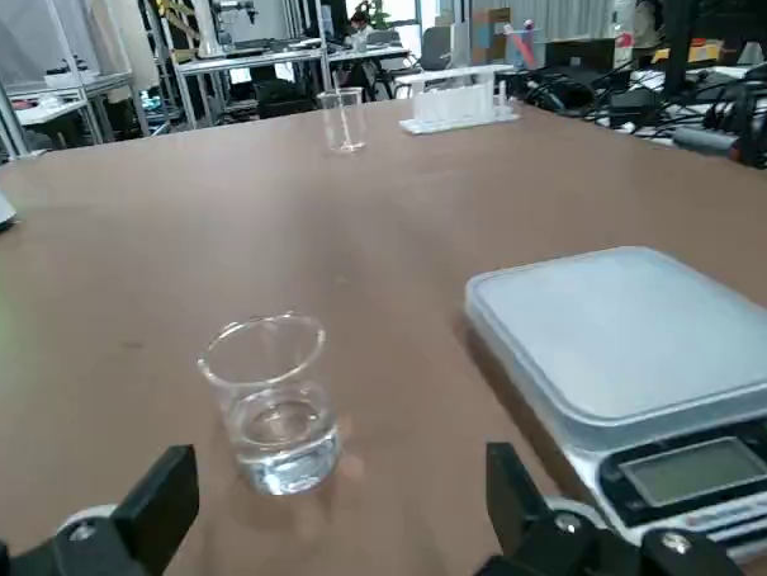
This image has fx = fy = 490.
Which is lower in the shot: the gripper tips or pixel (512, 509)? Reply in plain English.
In the shot, pixel (512, 509) appears lower than the gripper tips.
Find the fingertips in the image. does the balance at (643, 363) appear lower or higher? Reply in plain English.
The balance at (643, 363) is higher in the image.
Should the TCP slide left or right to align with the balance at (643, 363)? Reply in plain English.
I'm going with right.
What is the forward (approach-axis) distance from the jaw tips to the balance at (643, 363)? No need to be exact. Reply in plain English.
9 cm ahead.
